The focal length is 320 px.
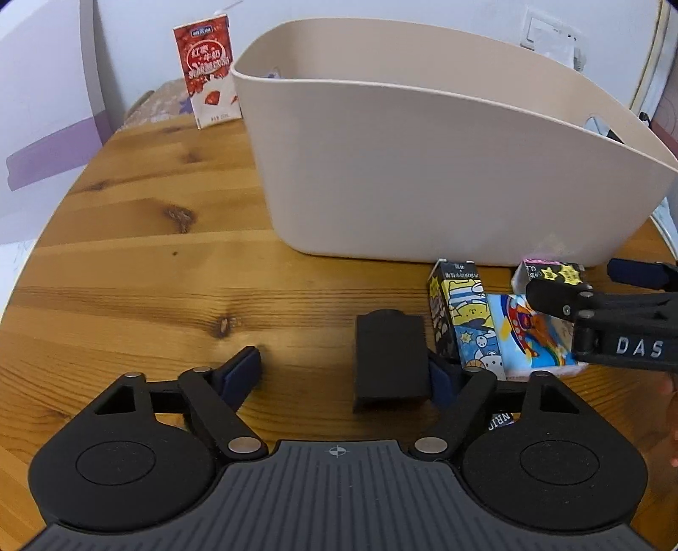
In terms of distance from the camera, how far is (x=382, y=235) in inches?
6.61

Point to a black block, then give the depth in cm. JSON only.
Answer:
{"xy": [389, 360], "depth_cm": 12.8}

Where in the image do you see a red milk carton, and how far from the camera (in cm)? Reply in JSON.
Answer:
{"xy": [207, 72], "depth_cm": 25.8}

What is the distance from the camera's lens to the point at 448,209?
145 mm

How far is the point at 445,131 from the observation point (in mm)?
107

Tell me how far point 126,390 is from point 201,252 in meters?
0.138

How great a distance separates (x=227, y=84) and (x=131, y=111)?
240 mm

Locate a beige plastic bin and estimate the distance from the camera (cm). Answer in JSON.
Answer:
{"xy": [424, 170], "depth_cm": 12.6}

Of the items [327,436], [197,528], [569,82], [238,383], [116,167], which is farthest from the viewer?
[116,167]

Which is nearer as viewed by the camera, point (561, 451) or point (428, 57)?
point (561, 451)

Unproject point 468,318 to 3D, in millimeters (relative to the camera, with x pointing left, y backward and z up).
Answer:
(-66, -151, -20)

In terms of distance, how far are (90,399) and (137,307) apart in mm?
70

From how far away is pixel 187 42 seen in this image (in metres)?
0.220

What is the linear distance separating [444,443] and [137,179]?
32.8 cm

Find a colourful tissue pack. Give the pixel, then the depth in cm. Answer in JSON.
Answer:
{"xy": [529, 334], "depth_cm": 14.5}

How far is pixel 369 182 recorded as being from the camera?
0.136 m

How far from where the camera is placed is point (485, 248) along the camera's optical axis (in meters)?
0.172

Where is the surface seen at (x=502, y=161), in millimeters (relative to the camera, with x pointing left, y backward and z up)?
(-70, -115, 50)

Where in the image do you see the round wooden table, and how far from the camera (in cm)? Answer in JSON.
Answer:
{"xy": [148, 275], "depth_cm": 19.2}

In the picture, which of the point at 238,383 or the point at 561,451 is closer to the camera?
the point at 561,451

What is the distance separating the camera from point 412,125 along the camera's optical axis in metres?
0.107

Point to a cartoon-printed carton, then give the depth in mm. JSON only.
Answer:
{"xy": [461, 313], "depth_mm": 153}

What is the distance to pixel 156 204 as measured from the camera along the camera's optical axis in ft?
0.771
